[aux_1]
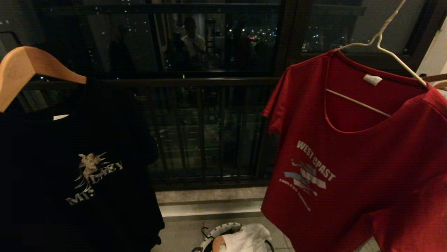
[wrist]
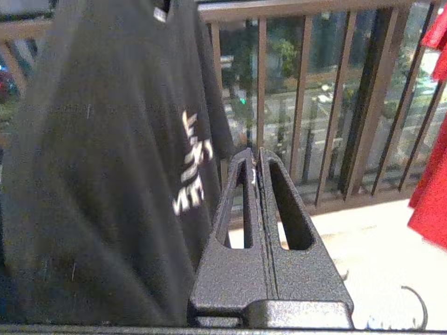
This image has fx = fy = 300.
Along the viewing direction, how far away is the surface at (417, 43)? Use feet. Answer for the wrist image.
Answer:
Estimated at 3.1 ft.
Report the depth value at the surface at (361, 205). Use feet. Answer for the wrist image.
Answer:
4.1 ft, roughly.
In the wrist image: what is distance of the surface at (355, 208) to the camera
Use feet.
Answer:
I'd estimate 4.1 ft.
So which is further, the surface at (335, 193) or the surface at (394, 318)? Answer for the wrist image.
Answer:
the surface at (335, 193)
